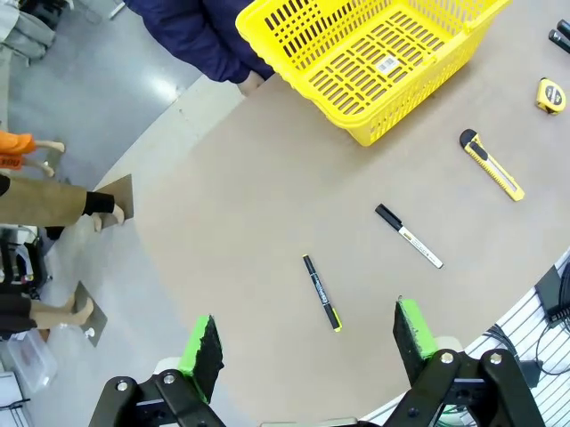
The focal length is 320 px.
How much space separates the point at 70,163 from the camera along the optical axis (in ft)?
6.791

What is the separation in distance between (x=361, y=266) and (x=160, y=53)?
7.157 feet

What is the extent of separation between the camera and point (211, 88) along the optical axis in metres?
1.706

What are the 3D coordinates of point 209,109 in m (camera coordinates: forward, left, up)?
(1.691, 0.447, 0.676)

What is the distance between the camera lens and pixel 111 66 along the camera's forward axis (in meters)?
2.087

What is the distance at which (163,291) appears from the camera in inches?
64.66

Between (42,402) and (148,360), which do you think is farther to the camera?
(42,402)

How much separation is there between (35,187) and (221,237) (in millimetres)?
1373

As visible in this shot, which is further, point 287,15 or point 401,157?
point 401,157

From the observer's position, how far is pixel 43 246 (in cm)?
206.4

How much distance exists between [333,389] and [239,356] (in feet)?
0.578

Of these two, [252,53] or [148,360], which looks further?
[148,360]

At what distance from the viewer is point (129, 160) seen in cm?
184.4

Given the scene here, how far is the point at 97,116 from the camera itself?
6.694ft

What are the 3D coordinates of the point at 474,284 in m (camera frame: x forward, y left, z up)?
(0.443, -0.290, -0.086)

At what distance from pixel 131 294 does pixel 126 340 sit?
291 millimetres

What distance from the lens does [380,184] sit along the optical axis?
1.650 feet
